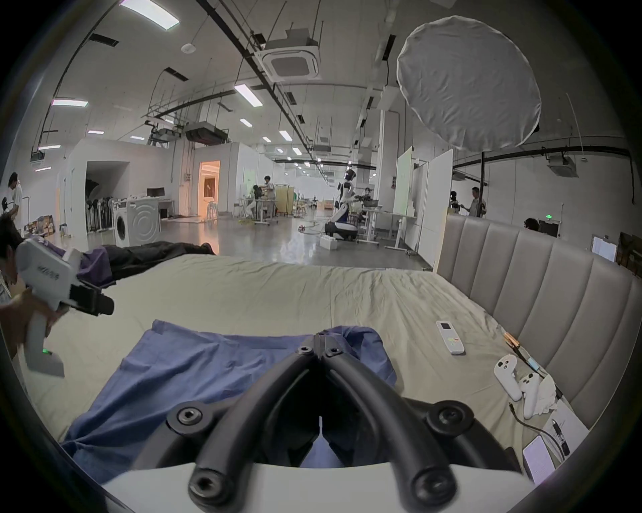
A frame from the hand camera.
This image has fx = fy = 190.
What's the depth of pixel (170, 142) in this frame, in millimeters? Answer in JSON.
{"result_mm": 5039}

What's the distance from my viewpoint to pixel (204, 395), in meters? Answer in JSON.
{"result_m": 0.234}

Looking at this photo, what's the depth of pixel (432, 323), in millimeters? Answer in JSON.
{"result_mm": 506}

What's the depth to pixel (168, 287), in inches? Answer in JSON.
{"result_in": 22.3}

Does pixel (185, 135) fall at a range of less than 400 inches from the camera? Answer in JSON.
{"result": true}

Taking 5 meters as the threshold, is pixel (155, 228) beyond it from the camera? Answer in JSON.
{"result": false}

